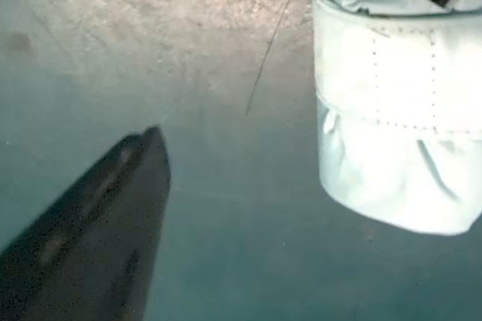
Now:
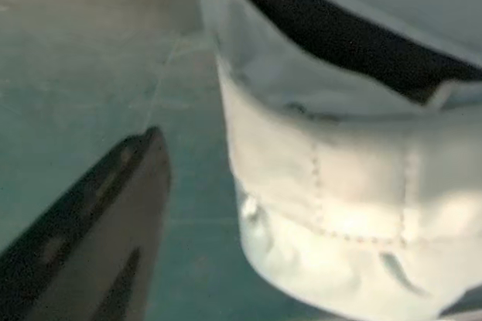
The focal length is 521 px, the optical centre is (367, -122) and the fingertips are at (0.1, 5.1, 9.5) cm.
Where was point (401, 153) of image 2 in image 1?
[430, 44]
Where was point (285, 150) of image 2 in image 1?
[355, 48]
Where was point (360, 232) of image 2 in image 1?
[405, 119]
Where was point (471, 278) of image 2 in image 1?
out of view
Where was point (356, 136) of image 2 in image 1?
[400, 30]
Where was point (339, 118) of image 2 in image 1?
[390, 17]
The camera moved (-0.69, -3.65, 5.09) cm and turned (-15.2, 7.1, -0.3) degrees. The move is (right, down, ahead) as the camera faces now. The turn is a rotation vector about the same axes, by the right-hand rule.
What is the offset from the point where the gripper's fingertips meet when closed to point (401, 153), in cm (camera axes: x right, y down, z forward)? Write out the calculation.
Match in image 1: (430, 44)
Lens distortion: small
Corrected for the turn = (430, 44) rotated by (15.2, -7.1, 0.3) degrees = (363, -100)
Shift in y = -100 - 153 = -253 px
Pixels from centre = -100 - (-122) = 22 px
Depth = (focal length · move down - pixels from centre · move ahead) / shift = (521 · (-3.65) - 22 · 5.09) / (-253) = (-1901.65 - 111.98) / (-253) = -2013.63 / (-253) = 8.0 cm
Right of the camera ≈ 0.5 cm
Down from the camera ≈ 3.9 cm
From the fingertips = (right, down, depth) - fingertips = (0.5, 3.9, 8.0) - (0.1, 5.1, 9.5) = (0.4, -1.2, -1.5) cm
Would closing now pinch that exact spot? maybe
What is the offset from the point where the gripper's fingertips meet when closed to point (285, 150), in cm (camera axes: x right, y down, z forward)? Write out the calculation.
Match in image 1: (355, 48)
Lens distortion: small
Corrected for the turn = (355, 48) rotated by (15.2, -7.1, 0.3) degrees = (291, -95)
Shift in y = -95 - 150 = -245 px
Pixels from centre = -95 - (-122) = 27 px
Depth = (focal length · move down - pixels from centre · move ahead) / shift = (521 · (-3.65) - 27 · 5.09) / (-245) = (-1901.65 - 137.43) / (-245) = -2039.08 / (-245) = 8.3 cm
Right of the camera ≈ -1.3 cm
Down from the camera ≈ 4.1 cm
From the fingertips = (right, down, depth) - fingertips = (-1.3, 4.1, 8.3) - (0.1, 5.1, 9.5) = (-1.4, -1.0, -1.2) cm
Would closing now pinch that exact spot? maybe
